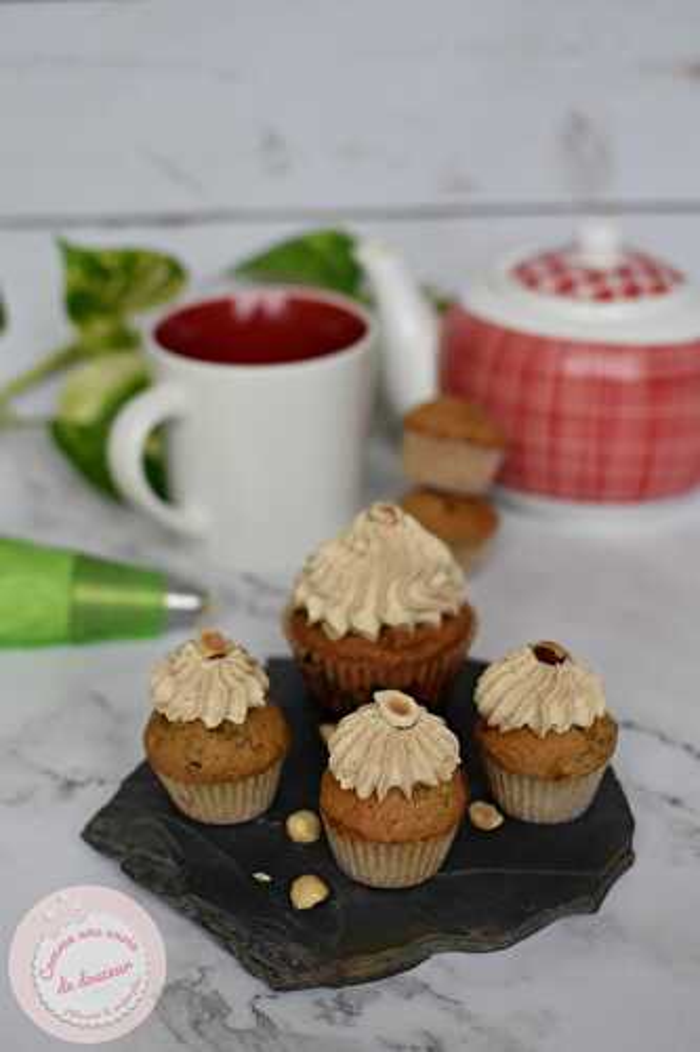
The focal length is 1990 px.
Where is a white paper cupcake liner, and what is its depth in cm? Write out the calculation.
Position in the image: (387, 859)
Opposite edges: (333, 855), (444, 859)
Apparent span = sqrt((444 - 333)**2 + (859 - 855)**2) = 111 px
Real span ~ 3.3 cm
Depth = focal length * real span / apparent span = 1990 * 3.3 / 111 = 59.2 cm
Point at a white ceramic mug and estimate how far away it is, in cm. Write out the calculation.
Position in the image: (255, 423)
Opposite edges: (211, 556), (299, 289)
Apparent span = sqrt((299 - 211)**2 + (556 - 289)**2) = 281 px
Real span ~ 10.8 cm
Depth = focal length * real span / apparent span = 1990 * 10.8 / 281 = 76.5 cm
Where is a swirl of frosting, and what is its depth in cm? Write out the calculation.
Position in the image: (379, 577)
Opposite edges: (295, 592), (457, 564)
Apparent span = sqrt((457 - 295)**2 + (592 - 564)**2) = 164 px
Real span ~ 5.3 cm
Depth = focal length * real span / apparent span = 1990 * 5.3 / 164 = 64.3 cm
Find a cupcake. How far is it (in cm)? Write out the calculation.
Position in the image: (379, 613)
Opposite edges: (331, 712), (421, 527)
Apparent span = sqrt((421 - 331)**2 + (712 - 527)**2) = 206 px
Real span ~ 6.7 cm
Depth = focal length * real span / apparent span = 1990 * 6.7 / 206 = 64.7 cm
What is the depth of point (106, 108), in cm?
96.4
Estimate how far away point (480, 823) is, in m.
0.623
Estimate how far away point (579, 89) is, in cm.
95.7
